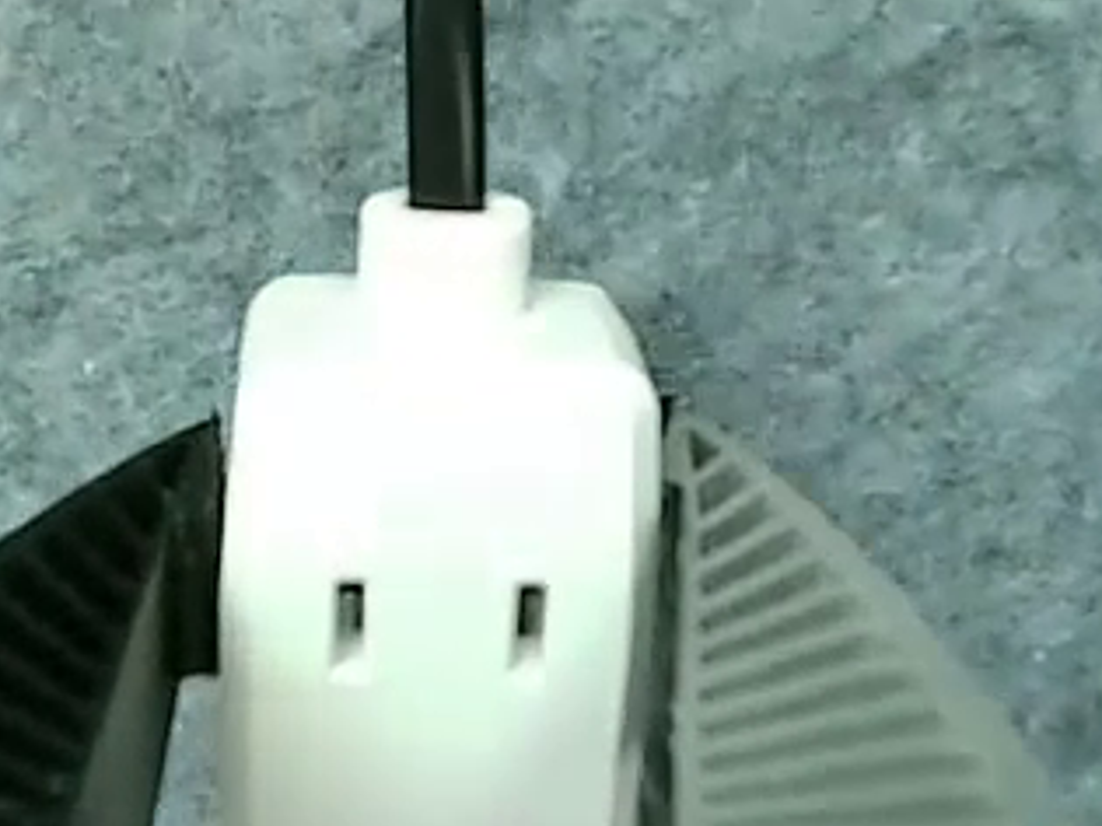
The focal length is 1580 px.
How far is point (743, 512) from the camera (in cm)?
11.4
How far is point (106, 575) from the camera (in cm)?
11.1
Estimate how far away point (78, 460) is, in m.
0.151
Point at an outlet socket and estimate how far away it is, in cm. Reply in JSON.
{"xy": [439, 614], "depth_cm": 11.0}
